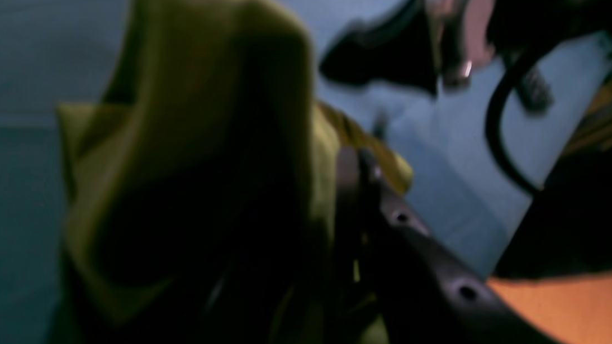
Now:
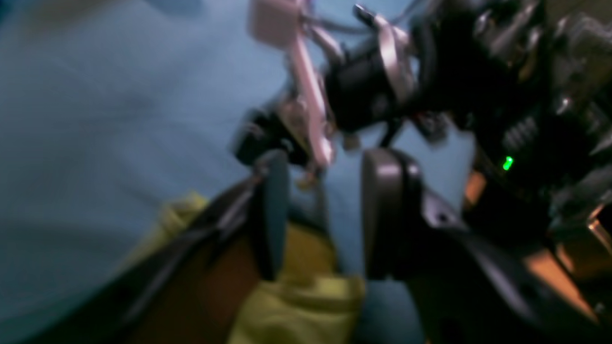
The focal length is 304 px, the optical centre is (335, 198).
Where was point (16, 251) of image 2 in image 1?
[83, 80]
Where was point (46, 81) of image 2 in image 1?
out of view
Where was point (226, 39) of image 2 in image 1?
out of view
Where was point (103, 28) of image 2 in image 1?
out of view
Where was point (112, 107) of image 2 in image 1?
out of view
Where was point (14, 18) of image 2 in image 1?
out of view
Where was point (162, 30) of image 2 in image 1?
out of view
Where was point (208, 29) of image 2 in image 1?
out of view
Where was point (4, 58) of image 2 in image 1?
out of view
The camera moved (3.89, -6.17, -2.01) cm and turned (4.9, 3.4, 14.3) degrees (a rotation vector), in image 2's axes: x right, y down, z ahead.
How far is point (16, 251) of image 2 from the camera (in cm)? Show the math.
Same point in image 1: (83, 80)
Lens distortion: too large to triangulate
Estimated depth: about 24.0 cm
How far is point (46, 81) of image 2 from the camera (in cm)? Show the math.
Same point in image 1: out of view, so can't triangulate
Estimated depth: about 31.6 cm
